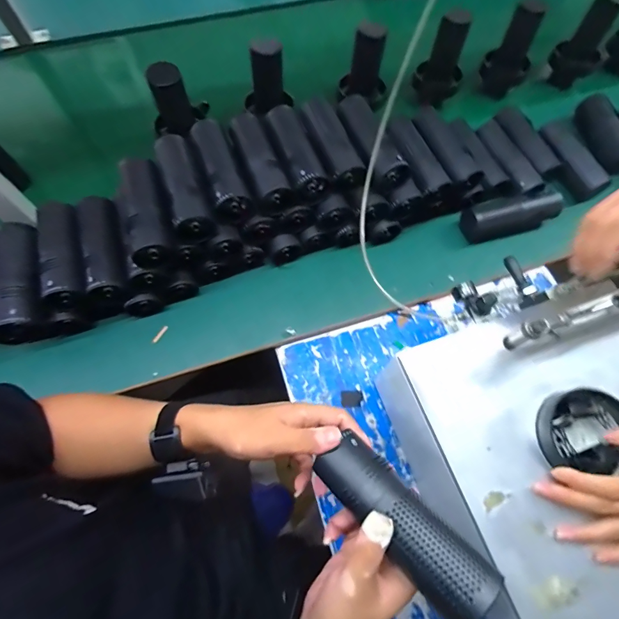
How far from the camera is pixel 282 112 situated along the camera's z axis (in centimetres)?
57.3

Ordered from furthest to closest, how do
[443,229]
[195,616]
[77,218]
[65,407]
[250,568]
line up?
[443,229], [77,218], [250,568], [65,407], [195,616]

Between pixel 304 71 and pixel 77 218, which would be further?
pixel 304 71

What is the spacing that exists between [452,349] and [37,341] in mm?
610

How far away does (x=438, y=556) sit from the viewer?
0.907 feet

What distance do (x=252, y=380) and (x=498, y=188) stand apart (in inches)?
22.60

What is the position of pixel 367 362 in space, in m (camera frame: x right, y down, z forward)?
(0.093, 0.085, 0.582)

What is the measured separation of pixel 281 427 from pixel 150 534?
0.584 feet

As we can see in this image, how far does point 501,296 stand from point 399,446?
0.32m

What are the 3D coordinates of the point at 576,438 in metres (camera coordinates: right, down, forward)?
(0.319, 0.154, 0.434)

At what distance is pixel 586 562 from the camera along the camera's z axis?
1.141 ft

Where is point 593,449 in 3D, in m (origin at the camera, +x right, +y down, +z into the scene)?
(0.324, 0.160, 0.416)

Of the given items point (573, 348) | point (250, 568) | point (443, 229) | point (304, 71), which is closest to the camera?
point (573, 348)

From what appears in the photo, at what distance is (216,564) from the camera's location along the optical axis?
16.82 inches

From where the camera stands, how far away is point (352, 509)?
1.024ft

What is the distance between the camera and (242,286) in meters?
0.61

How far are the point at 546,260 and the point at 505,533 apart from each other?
0.49 metres

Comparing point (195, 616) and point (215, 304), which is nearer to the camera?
point (195, 616)

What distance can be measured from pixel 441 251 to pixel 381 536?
50.1cm

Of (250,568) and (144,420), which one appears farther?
(250,568)

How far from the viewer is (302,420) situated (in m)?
0.36

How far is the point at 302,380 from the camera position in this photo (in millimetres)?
569

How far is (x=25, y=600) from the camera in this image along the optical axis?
224 millimetres
